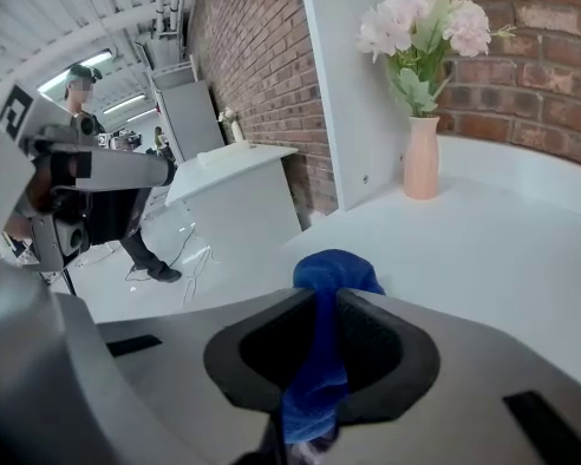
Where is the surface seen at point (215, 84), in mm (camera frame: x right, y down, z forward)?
(-858, -1478, 1462)

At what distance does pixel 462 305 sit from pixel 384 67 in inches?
13.03

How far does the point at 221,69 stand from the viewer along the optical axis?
45.42 inches

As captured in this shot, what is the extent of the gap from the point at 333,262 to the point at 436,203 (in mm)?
222

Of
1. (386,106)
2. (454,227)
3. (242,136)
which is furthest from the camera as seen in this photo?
(242,136)

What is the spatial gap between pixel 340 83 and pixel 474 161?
0.289 metres

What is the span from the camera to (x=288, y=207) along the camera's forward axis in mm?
930

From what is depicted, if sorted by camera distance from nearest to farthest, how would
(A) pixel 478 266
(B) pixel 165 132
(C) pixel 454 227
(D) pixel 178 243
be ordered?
(A) pixel 478 266 → (C) pixel 454 227 → (B) pixel 165 132 → (D) pixel 178 243

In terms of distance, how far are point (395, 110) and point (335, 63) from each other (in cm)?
15.1

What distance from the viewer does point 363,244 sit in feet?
0.685

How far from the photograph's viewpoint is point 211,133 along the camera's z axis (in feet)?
5.964

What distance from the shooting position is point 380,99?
20.6 cm

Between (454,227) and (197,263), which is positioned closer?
(454,227)

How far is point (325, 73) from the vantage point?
0.511ft

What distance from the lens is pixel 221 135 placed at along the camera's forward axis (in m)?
1.871

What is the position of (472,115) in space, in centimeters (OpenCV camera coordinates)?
(36.6, -22.9, 19.6)

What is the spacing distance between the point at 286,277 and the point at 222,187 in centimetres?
63.0

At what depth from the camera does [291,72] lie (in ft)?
1.871

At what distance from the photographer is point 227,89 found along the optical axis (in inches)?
48.98

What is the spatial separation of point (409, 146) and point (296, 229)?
2.742ft

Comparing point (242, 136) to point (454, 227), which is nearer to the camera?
point (454, 227)

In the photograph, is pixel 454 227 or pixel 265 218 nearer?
pixel 454 227

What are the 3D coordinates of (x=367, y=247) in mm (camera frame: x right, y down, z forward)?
(92, 20, 204)
